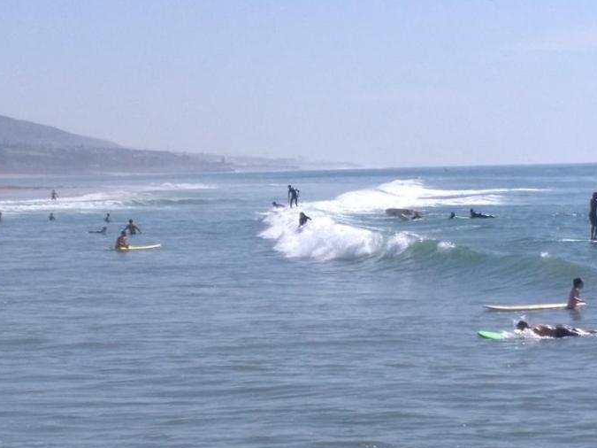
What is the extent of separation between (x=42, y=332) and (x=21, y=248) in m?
23.0

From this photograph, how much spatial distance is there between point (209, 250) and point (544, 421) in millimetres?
30197

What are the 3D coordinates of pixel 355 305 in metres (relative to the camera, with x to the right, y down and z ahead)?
(1.11, 1.59, 26.90)

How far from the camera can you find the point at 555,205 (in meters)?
76.1

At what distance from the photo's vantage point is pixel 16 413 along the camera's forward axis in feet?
50.4

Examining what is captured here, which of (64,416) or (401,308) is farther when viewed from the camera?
(401,308)

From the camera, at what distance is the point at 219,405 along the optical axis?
15.6 meters

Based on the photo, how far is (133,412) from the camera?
15.3m

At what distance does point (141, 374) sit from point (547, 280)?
1749 cm

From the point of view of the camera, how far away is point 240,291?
29623 millimetres

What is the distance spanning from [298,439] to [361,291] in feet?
53.4

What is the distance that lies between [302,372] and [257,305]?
874 centimetres

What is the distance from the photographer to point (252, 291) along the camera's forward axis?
29.7m

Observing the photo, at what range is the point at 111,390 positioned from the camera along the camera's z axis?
1666 cm

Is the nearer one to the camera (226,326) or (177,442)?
(177,442)

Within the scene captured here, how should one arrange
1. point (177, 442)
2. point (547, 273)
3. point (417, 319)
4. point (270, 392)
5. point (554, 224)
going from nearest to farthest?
point (177, 442) < point (270, 392) < point (417, 319) < point (547, 273) < point (554, 224)

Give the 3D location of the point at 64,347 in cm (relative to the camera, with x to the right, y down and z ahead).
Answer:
(-349, 184, 2039)

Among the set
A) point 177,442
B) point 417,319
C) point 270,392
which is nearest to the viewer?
point 177,442

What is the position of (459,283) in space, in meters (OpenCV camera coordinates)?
(3.81, 1.41, 32.49)

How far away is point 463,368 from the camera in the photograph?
18450 mm

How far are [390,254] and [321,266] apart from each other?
2.97 meters

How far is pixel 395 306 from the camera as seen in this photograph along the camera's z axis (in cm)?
2689

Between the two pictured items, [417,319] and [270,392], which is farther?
[417,319]
